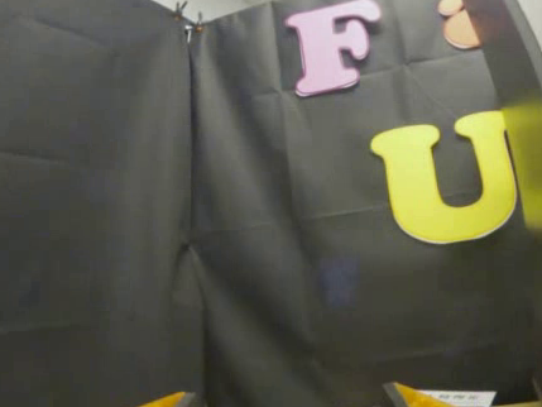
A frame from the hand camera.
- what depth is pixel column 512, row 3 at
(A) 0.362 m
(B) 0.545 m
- A
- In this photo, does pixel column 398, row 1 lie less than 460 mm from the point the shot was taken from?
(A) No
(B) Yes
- A
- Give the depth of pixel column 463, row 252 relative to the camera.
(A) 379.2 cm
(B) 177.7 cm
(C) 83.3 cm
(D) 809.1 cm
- C
